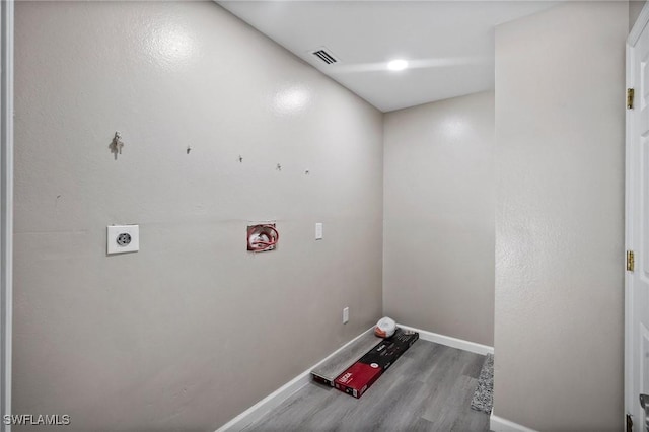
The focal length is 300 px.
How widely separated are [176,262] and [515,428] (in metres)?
2.12

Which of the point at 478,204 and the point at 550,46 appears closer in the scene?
the point at 550,46

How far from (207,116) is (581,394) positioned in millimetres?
2477

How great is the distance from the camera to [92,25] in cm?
121

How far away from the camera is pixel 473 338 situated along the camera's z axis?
289cm

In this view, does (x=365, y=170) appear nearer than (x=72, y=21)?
No

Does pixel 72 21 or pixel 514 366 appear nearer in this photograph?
pixel 72 21

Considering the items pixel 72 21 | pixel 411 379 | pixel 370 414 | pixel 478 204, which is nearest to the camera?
pixel 72 21

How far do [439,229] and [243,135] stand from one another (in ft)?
7.09

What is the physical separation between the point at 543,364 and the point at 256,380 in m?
1.69

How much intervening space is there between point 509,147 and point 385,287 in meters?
2.05

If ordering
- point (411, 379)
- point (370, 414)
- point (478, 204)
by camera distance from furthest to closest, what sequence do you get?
1. point (478, 204)
2. point (411, 379)
3. point (370, 414)

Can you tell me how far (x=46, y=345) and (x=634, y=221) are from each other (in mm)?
2498

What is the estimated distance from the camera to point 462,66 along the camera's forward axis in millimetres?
2344

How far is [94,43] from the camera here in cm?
122

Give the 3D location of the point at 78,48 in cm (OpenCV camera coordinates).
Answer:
(-96, -65, 118)

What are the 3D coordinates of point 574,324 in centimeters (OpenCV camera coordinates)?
(132, 57, 160)

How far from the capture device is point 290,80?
216 cm

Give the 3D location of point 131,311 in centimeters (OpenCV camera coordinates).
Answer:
(-86, 43, 134)

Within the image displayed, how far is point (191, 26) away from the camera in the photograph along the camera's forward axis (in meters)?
1.56

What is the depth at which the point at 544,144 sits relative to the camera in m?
1.68

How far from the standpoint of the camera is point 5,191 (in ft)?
2.62

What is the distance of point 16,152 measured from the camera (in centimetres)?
104
